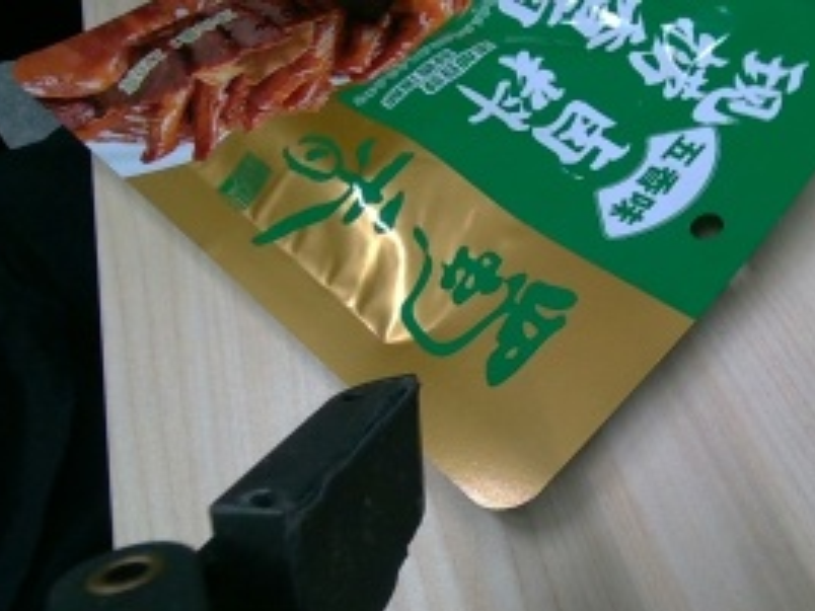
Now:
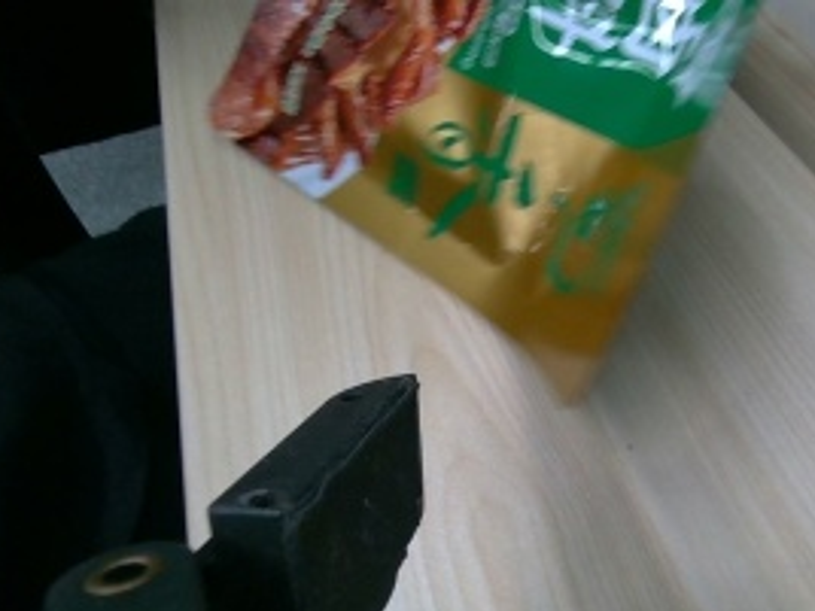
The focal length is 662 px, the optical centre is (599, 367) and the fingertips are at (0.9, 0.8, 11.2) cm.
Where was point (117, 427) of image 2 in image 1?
[37, 357]
